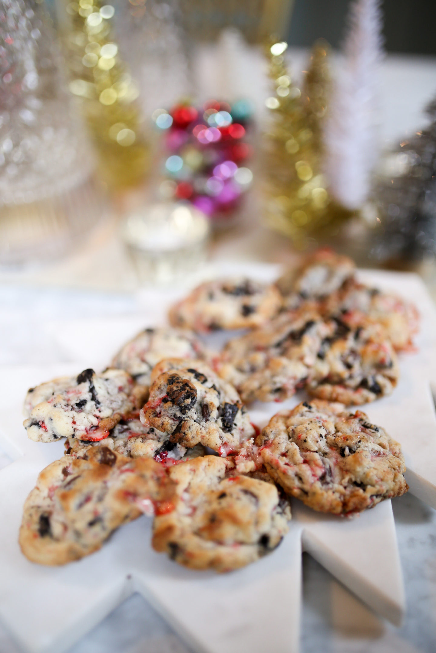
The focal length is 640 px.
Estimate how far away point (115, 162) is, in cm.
53.2
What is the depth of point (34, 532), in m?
0.28
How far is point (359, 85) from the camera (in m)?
0.42
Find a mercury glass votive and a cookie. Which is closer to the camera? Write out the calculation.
Mercury glass votive: pixel (166, 241), depth ≈ 46.3 cm
Cookie: pixel (88, 503), depth ≈ 27.5 cm
Compare the depths: 27.5 < 46.3
Closer: cookie
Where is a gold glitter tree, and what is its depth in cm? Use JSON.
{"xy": [295, 157], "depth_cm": 45.0}
